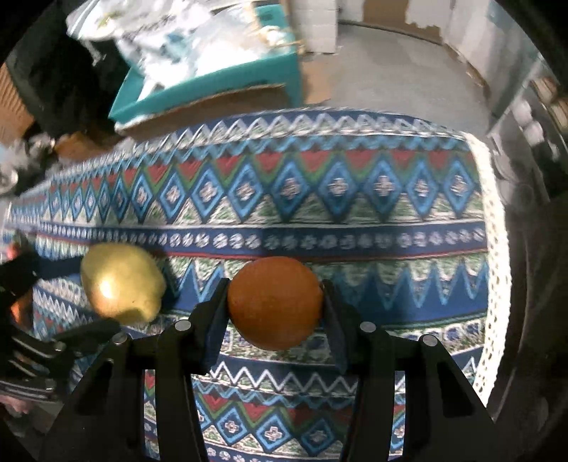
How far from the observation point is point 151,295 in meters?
0.139

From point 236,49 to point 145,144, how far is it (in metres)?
0.227

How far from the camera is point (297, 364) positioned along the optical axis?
0.457 ft

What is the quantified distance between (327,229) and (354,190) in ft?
0.118

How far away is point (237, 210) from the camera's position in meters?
0.174

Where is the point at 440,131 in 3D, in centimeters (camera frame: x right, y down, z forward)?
(14.2, -8.4, 13.4)

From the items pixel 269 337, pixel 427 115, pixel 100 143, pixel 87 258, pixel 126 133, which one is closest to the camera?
pixel 269 337

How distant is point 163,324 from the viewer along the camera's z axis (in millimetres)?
165

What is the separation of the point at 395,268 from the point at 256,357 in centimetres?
12.3

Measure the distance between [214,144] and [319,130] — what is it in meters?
0.089

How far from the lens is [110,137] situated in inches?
26.76

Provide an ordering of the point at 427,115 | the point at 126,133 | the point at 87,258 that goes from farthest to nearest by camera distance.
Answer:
the point at 427,115 > the point at 126,133 > the point at 87,258

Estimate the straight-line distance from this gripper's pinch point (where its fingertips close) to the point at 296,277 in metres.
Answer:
0.038

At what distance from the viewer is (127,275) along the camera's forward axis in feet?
0.419

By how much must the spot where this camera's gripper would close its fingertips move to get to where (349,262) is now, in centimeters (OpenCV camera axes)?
(5.3, -1.3, 2.2)

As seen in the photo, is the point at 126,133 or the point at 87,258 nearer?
the point at 87,258

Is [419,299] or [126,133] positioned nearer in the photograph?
[419,299]

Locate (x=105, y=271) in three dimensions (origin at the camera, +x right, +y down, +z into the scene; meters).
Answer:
(-0.124, 0.031, 0.124)

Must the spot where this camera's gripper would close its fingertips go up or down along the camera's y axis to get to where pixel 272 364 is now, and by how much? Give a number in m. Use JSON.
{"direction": "down", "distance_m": 0.064}

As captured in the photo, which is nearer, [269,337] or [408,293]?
[269,337]

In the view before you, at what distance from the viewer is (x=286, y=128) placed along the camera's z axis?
6.51 inches

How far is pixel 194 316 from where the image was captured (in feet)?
0.273

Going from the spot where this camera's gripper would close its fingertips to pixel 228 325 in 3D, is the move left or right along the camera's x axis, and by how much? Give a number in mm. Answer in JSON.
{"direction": "left", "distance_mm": 37}

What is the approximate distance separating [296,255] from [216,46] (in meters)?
0.354

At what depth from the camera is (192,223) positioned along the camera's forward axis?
0.180 m

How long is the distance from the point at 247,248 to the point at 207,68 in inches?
12.25

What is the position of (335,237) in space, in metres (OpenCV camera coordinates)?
(0.045, 0.006, 0.157)
